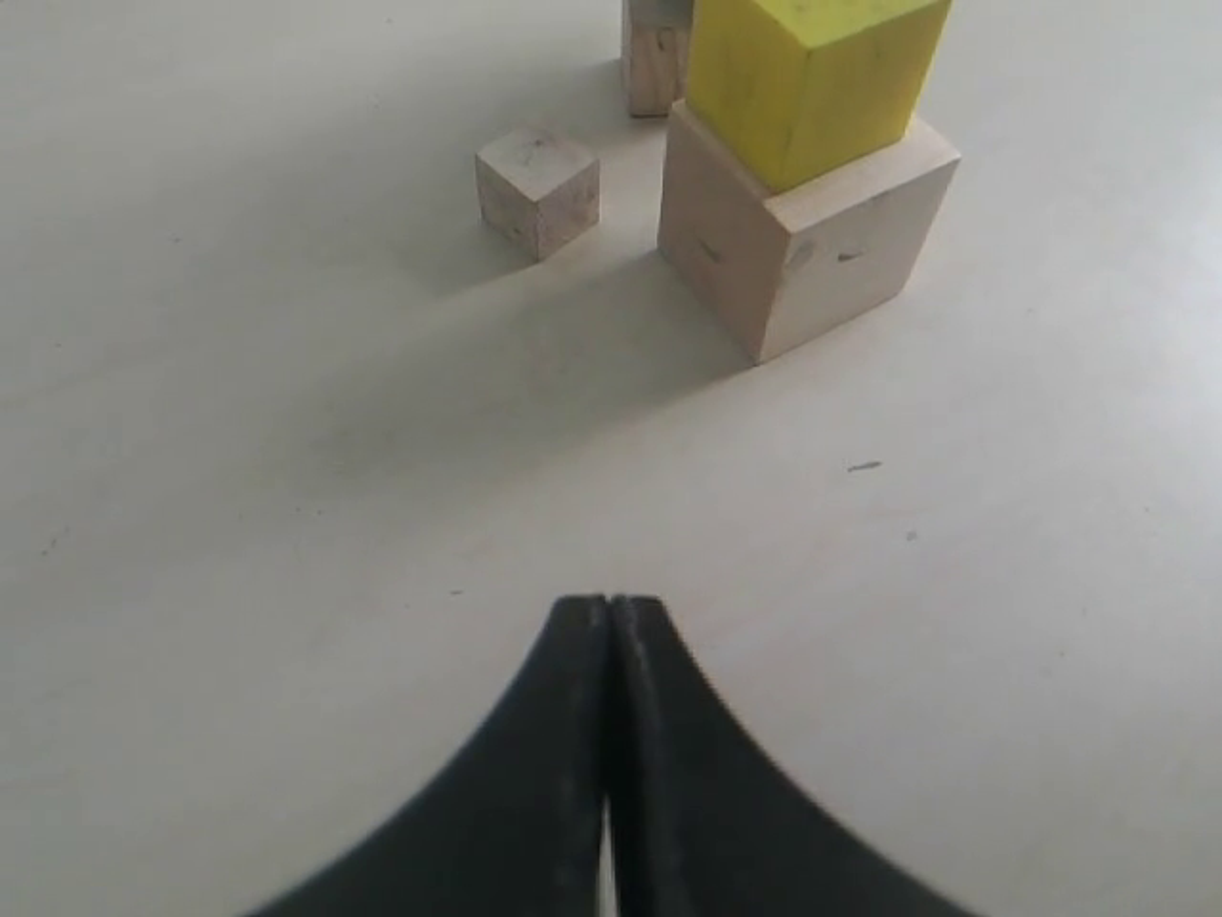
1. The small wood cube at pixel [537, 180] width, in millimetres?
59 millimetres.
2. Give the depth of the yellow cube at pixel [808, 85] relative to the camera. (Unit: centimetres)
30.3 centimetres.
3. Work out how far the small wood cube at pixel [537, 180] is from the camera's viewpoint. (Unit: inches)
15.9 inches.
